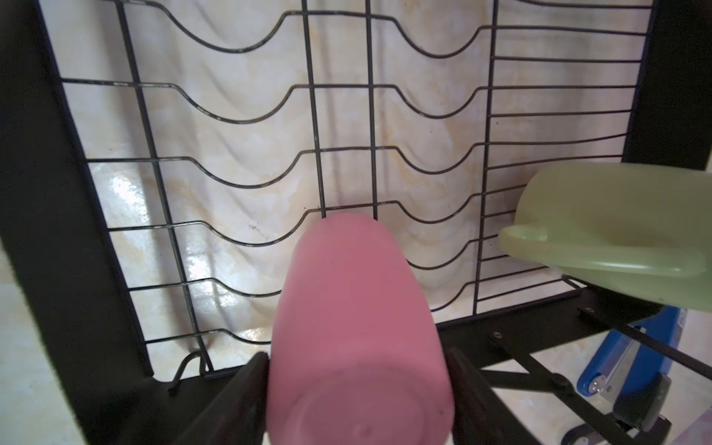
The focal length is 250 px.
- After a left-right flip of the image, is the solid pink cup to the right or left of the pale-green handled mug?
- Right
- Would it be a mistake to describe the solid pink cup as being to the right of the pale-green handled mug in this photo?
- Yes
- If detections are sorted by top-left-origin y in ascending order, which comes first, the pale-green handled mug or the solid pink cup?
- The pale-green handled mug
